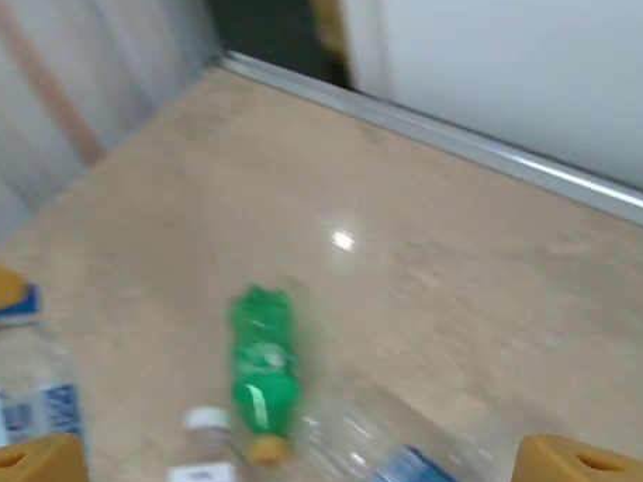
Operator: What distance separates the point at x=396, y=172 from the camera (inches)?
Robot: 26 inches.
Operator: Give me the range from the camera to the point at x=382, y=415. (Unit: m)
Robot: 0.48 metres.
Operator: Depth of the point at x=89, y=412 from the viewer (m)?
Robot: 0.53 metres.
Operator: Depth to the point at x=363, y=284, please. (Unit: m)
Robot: 0.57 metres.
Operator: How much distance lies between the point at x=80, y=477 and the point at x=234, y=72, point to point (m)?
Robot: 0.82 metres.
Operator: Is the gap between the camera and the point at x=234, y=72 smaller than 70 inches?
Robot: Yes.
